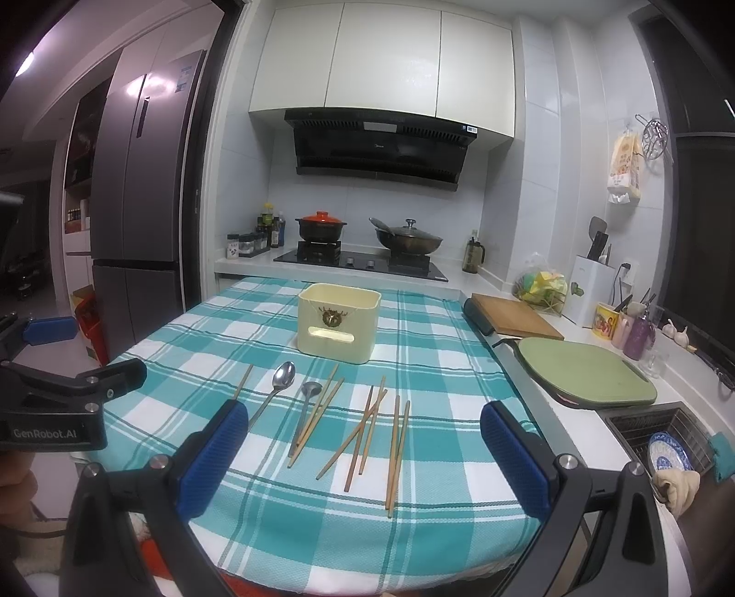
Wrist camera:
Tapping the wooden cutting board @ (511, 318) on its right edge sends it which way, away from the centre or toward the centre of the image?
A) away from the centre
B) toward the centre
B
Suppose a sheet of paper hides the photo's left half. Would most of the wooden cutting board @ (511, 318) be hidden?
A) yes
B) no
B
